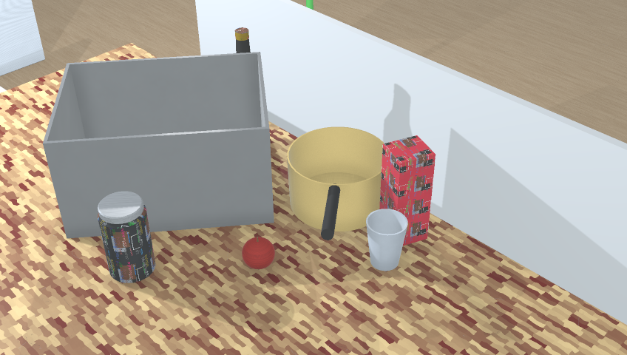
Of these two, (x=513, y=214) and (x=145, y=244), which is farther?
(x=513, y=214)

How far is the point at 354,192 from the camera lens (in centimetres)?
148.1

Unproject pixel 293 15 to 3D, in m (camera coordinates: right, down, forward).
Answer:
(-0.050, -0.410, 2.004)

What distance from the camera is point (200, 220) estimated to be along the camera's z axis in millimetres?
1535

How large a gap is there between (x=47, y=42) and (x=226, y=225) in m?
2.892

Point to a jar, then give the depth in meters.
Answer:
(126, 237), 1.356 meters

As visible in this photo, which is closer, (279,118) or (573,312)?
(573,312)

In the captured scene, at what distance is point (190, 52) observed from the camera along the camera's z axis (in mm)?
3958

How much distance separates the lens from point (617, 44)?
398.9 centimetres

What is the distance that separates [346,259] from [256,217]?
0.660 feet

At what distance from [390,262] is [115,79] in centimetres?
70.0

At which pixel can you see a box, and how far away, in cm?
(408, 183), 141.3 cm

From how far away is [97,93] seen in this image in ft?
5.506

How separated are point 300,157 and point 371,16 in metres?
2.804

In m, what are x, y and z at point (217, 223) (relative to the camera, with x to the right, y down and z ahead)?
(-0.188, 0.090, 1.545)

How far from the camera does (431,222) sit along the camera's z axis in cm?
155.4

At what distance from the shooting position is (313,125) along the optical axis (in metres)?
2.141

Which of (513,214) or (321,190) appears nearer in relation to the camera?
(321,190)

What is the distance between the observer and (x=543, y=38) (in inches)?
159.41
